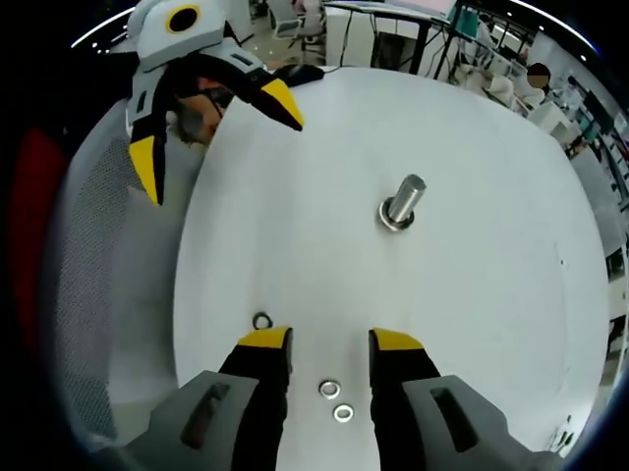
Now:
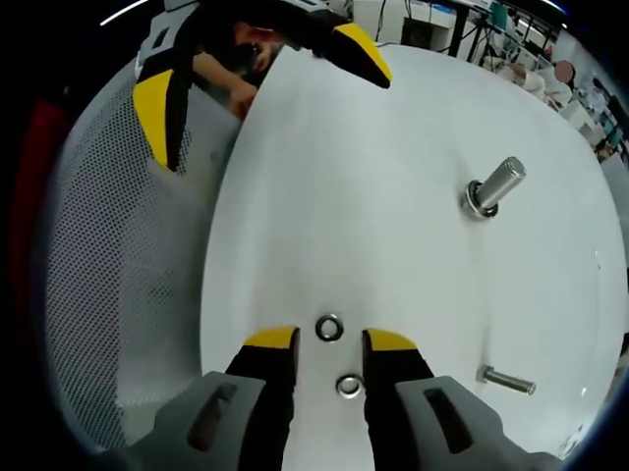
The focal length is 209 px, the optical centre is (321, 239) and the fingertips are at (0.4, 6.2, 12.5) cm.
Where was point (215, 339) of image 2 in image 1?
[191, 344]
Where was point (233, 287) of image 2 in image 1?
[202, 299]
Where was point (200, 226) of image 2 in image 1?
[175, 246]
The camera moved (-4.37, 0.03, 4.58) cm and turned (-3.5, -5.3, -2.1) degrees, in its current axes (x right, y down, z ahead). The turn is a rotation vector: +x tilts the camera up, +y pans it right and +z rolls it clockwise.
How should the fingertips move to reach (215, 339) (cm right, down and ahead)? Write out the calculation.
Match in image 1: (191, 344)
Lens distortion: too large to triangulate
Depth by eye: about 13.7 cm
Right of the camera: about -8.4 cm
Down from the camera: about 7.9 cm
From the fingertips = (right, down, depth) - fingertips = (-8.4, 7.9, 13.7) - (0.4, 6.2, 12.5) = (-8.8, 1.7, 1.2) cm
Between the fingers? no
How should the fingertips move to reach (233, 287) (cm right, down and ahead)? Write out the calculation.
Match in image 1: (202, 299)
Lens distortion: too large to triangulate
Depth by eye: about 14.9 cm
Right of the camera: about -6.8 cm
Down from the camera: about 3.7 cm
From the fingertips = (right, down, depth) - fingertips = (-6.8, 3.7, 14.9) - (0.4, 6.2, 12.5) = (-7.2, -2.5, 2.4) cm
Between the fingers? no
